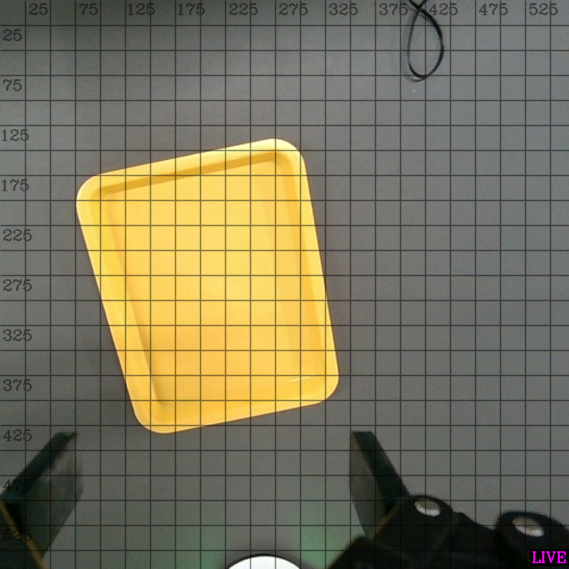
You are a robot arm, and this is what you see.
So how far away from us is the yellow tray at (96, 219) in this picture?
534 millimetres
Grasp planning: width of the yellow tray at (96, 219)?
267 millimetres
